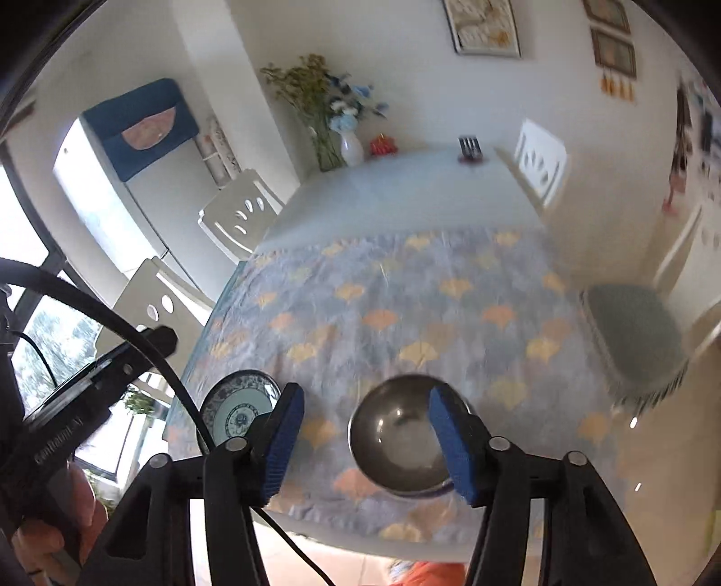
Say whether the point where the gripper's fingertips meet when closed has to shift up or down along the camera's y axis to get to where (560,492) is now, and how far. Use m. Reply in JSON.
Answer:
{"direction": "down", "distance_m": 0.018}

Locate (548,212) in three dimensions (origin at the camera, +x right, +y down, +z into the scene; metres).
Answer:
(0.519, -0.301, 0.610)

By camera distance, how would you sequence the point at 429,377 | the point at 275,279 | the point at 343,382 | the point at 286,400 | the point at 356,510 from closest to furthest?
the point at 286,400, the point at 429,377, the point at 356,510, the point at 343,382, the point at 275,279

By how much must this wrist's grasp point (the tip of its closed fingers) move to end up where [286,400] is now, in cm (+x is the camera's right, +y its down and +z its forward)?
(-3.3, -0.3, -1.9)

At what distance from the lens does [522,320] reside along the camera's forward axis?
1.276 feet

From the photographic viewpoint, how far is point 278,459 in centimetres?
8.8

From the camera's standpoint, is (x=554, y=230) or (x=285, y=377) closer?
(x=285, y=377)

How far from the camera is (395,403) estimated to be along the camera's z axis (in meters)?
0.273

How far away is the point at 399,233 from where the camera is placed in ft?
2.002

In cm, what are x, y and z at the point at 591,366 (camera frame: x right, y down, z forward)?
(33.7, 6.9, 30.3)

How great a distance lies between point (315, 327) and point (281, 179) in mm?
823

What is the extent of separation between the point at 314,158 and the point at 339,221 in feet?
1.755

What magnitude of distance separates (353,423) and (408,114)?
3.616 feet

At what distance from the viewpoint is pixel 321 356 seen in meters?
0.447

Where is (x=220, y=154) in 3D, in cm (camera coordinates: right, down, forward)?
(-57.7, -66.9, 87.2)

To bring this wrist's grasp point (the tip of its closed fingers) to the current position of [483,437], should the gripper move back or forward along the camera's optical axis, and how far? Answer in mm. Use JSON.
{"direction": "back", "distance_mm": 41}

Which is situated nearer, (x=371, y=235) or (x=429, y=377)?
(x=429, y=377)

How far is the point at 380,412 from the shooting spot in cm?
27.1

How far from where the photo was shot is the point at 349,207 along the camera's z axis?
760mm

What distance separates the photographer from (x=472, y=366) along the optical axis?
0.368 meters

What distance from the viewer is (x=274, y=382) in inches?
15.77

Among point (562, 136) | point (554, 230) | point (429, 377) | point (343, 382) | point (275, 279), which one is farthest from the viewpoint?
point (554, 230)

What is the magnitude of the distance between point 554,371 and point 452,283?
0.764 feet

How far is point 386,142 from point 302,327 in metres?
0.841

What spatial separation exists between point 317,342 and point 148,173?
111.1 centimetres

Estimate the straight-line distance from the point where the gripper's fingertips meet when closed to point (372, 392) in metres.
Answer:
0.147
